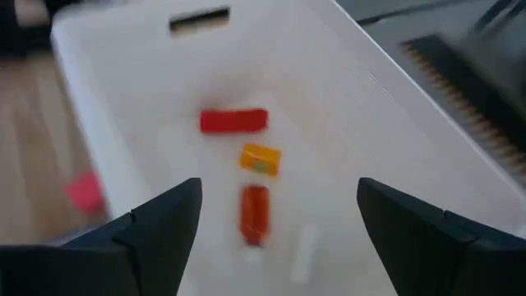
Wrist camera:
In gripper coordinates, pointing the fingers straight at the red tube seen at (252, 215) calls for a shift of 2.6cm to the left and 16.0cm down.
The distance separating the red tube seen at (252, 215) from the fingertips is 27.3cm.
